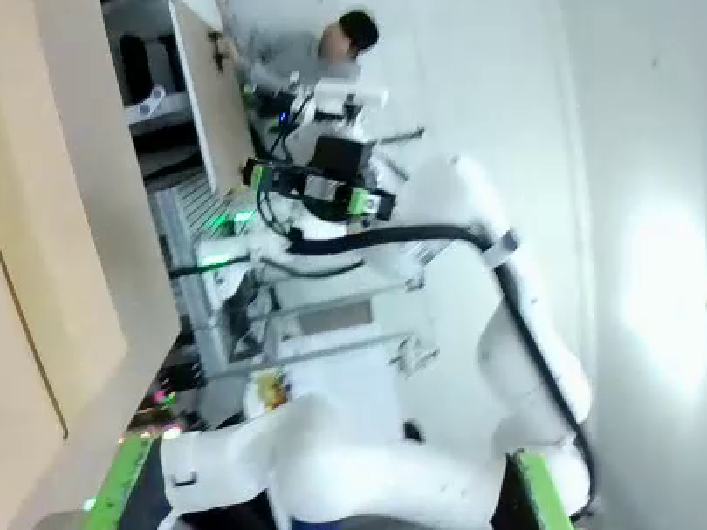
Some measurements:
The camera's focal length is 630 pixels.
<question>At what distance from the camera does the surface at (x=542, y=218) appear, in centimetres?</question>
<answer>399.3 cm</answer>
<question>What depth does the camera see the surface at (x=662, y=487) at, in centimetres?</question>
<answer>328.1 cm</answer>
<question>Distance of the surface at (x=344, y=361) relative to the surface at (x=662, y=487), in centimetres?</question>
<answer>236.7 cm</answer>
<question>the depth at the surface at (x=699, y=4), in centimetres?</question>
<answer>222.1 cm</answer>
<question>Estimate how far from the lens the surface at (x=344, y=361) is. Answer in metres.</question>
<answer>2.192 m</answer>
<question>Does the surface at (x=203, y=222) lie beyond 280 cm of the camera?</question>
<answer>No</answer>
